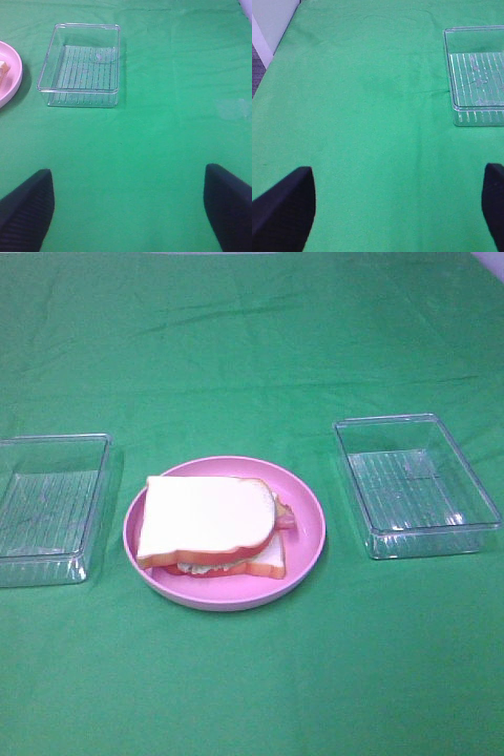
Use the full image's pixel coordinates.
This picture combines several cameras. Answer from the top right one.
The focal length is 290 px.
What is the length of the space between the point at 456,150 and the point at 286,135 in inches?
10.02

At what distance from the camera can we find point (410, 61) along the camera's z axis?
1.740 feet

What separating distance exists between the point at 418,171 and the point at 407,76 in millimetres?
185

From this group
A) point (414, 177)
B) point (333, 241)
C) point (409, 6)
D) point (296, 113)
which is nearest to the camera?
point (333, 241)

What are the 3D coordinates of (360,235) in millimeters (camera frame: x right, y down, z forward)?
(-20, 128, 352)

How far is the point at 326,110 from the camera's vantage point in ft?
1.562

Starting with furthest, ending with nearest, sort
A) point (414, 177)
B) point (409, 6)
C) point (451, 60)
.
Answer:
1. point (409, 6)
2. point (451, 60)
3. point (414, 177)

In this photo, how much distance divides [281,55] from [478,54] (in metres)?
0.378

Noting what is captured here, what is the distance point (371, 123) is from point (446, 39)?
0.686 ft

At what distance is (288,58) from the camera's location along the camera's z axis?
1.863 ft

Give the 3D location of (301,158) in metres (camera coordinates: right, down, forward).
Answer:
(-0.108, 0.046, 0.426)

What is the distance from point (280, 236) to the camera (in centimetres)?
9.3

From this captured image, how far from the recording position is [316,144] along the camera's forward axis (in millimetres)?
438

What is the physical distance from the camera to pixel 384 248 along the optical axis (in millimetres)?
341

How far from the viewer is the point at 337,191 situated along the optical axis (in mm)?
389

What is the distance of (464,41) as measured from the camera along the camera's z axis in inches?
20.25

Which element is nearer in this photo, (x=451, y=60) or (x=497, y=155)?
(x=497, y=155)

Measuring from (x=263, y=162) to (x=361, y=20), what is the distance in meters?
0.364

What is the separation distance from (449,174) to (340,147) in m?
0.161

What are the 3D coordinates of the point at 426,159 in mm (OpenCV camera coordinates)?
(68, 46, 403)

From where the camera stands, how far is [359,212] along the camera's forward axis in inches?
14.54

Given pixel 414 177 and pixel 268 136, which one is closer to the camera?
pixel 414 177

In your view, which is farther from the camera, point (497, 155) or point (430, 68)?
point (430, 68)
